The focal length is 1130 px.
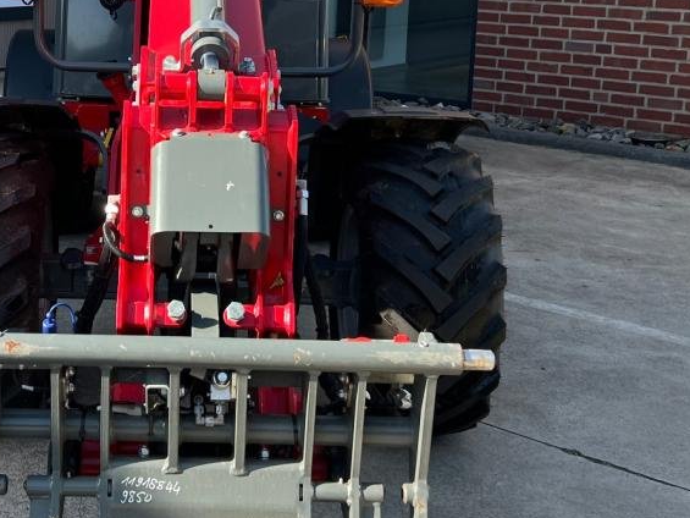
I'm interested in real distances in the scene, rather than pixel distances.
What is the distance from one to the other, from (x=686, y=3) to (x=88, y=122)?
19.4ft

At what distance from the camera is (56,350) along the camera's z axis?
2502mm

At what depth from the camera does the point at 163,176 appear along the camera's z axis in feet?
9.20

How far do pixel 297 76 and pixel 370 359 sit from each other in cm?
145

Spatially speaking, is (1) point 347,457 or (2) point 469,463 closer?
(1) point 347,457

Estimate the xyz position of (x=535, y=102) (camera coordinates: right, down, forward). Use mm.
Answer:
(1522, -1279, 9386)

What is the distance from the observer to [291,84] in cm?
412

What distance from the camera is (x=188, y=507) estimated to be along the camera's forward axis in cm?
269

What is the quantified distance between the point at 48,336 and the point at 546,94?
24.1ft

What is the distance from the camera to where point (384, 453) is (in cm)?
374

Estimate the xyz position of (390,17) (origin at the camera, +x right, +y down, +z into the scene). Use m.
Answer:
(0.40, -2.15, 10.08)

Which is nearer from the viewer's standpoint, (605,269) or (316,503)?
(316,503)

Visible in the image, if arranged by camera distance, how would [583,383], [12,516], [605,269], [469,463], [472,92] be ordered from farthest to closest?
[472,92] > [605,269] > [583,383] > [469,463] > [12,516]

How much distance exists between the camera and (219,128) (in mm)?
2947

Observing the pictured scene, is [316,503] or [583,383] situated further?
[583,383]

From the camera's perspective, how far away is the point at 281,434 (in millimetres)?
2820

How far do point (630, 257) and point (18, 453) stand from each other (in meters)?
3.59

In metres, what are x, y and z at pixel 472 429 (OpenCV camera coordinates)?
(0.41, 0.57, 4.01)

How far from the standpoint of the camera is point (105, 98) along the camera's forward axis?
4.07 metres

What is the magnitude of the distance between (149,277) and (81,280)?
34.0 inches

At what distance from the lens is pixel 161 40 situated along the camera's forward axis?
10.6 ft

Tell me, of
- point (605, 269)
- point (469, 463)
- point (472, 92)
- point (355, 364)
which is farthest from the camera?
point (472, 92)

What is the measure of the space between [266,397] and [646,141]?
635cm
